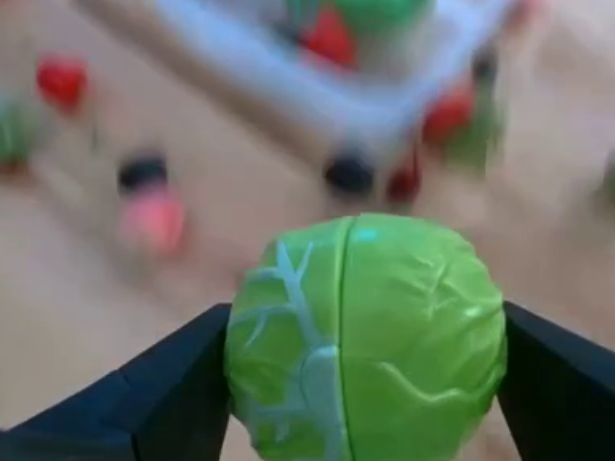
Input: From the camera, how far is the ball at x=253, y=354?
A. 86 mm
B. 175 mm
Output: A
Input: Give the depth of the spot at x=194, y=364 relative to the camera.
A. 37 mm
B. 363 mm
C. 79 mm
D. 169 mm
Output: C
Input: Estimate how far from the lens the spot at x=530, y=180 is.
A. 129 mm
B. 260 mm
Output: B
